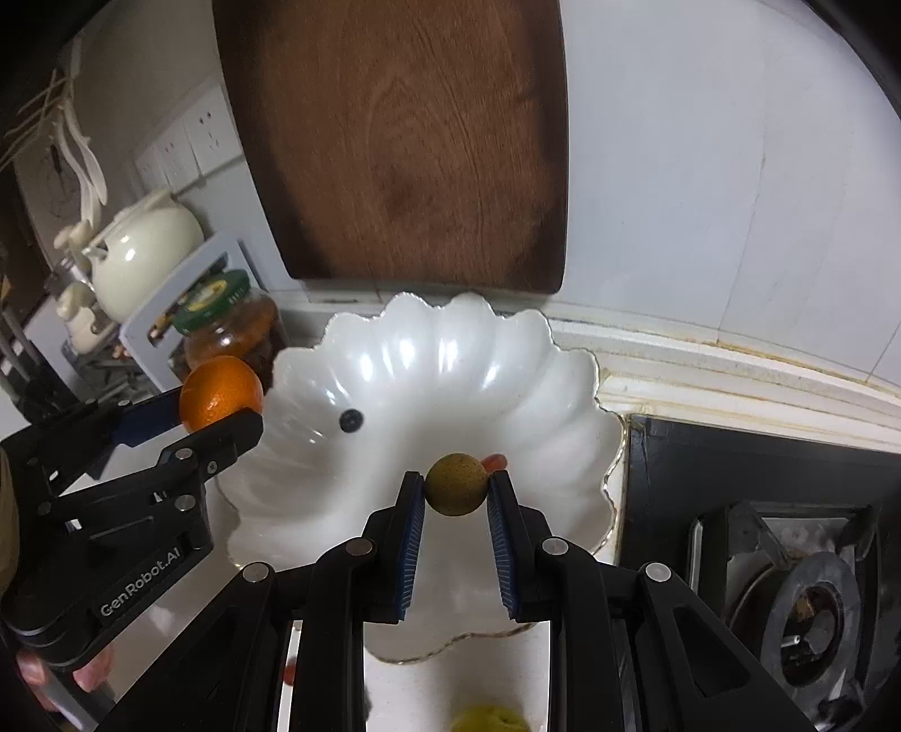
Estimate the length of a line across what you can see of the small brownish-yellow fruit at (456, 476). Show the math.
True size ≈ 2.2 cm
Edge pixels: (456, 453), (456, 516)
Size in pixels = 516 - 453 = 63 px
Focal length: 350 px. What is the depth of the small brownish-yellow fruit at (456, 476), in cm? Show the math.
Depth = focal length * true size / size in pixels = 350 * 2.2 / 63 = 12.2 cm
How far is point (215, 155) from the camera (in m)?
0.239
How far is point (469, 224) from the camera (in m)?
0.224
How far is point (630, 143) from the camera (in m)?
0.166
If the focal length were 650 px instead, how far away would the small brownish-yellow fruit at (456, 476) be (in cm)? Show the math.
Depth = focal length * true size / size in pixels = 650 * 2.2 / 63 = 22.7 cm
